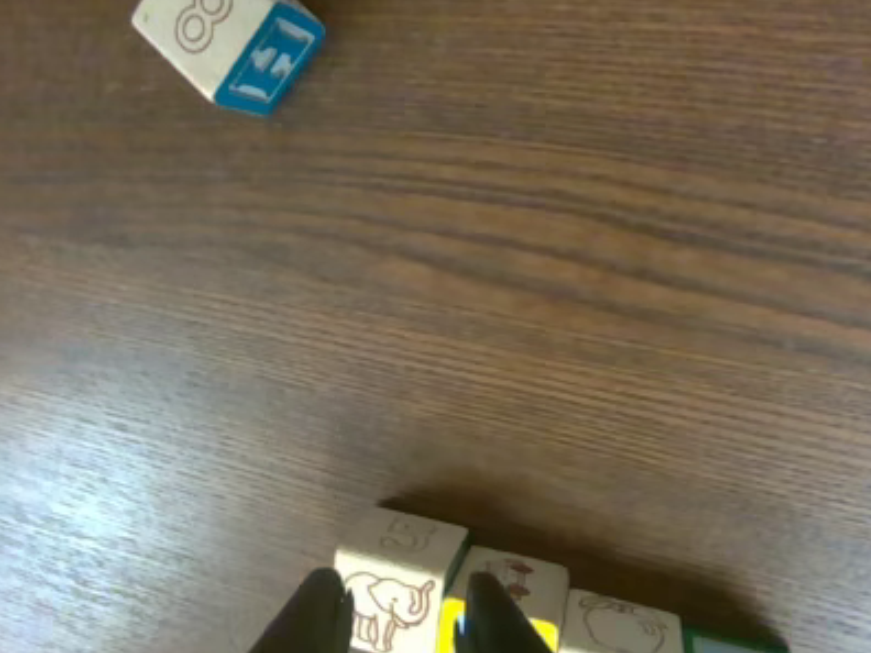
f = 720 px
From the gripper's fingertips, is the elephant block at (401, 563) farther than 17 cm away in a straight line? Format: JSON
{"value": false}
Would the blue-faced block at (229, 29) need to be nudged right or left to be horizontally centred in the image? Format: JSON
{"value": "right"}
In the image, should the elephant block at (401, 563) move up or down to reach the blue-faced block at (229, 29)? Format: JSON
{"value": "up"}
